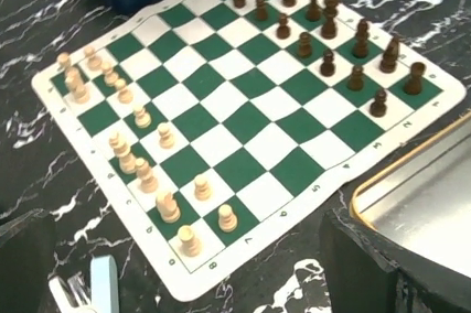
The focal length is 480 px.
left or right the board located at 281,135:
right
